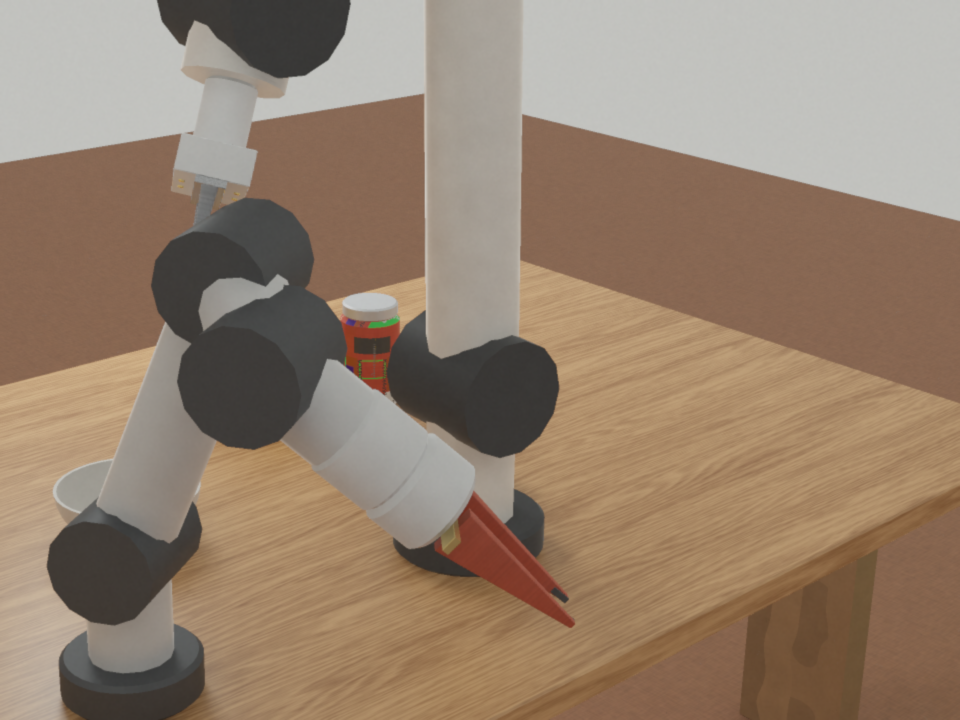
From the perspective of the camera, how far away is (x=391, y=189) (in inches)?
251.48

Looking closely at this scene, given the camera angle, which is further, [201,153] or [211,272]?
[201,153]

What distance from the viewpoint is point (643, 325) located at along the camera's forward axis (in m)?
2.237

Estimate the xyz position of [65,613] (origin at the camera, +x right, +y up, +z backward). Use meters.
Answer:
(-0.359, -0.220, -1.484)

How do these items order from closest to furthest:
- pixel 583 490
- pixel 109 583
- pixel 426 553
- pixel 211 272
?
1. pixel 211 272
2. pixel 109 583
3. pixel 426 553
4. pixel 583 490

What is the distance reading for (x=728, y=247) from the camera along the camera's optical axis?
5790 mm

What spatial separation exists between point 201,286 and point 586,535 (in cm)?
59.8

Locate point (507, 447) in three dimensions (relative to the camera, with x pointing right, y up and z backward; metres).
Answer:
(0.025, -0.079, -1.541)

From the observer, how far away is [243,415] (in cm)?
112.4

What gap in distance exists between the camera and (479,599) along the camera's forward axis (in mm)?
1527

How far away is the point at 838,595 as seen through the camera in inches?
111.02

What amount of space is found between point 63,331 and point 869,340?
230.2cm

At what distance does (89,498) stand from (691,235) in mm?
4441

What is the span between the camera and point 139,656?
1326 mm

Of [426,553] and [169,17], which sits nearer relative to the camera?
[169,17]

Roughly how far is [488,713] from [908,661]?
207.1 cm

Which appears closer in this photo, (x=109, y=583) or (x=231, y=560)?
(x=109, y=583)

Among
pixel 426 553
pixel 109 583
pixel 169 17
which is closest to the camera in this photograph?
pixel 109 583

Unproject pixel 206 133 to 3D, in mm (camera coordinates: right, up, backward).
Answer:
(-213, 177, -1336)

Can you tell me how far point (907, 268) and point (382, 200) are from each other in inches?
74.19

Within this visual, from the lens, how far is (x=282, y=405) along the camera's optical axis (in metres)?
1.115

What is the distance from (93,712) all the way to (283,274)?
38.6cm

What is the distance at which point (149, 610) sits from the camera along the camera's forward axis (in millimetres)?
1318
